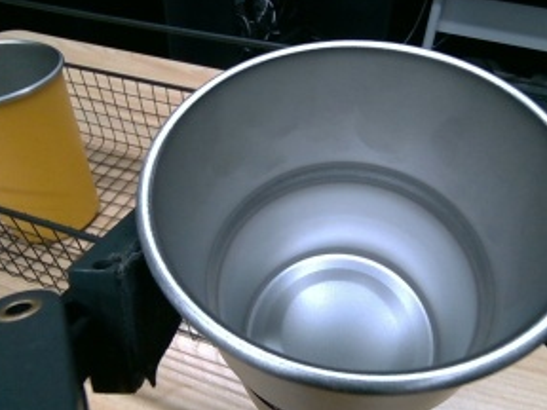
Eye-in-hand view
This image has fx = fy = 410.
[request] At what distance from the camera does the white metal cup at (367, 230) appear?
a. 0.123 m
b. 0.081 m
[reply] a. 0.123 m
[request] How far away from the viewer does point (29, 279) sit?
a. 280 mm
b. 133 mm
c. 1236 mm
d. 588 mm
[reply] a. 280 mm
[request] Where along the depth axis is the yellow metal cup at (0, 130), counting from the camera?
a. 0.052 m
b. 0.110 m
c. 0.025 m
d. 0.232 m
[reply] d. 0.232 m
